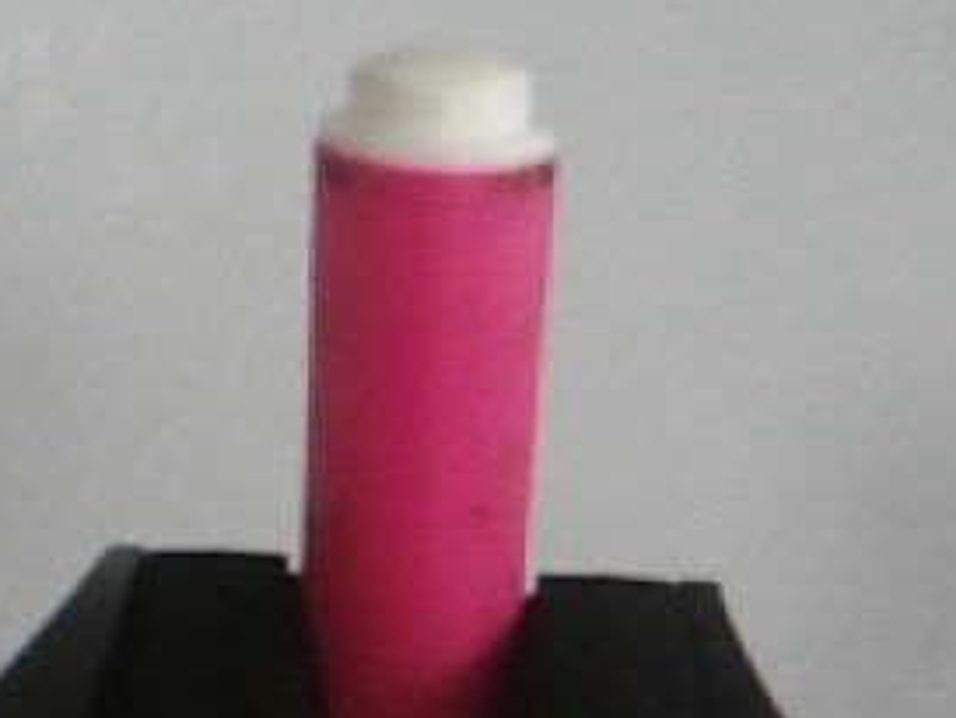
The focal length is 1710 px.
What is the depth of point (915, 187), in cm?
23.9
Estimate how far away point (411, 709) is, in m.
0.106
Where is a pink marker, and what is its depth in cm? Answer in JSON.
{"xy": [432, 215], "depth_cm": 9.5}
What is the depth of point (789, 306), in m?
0.236
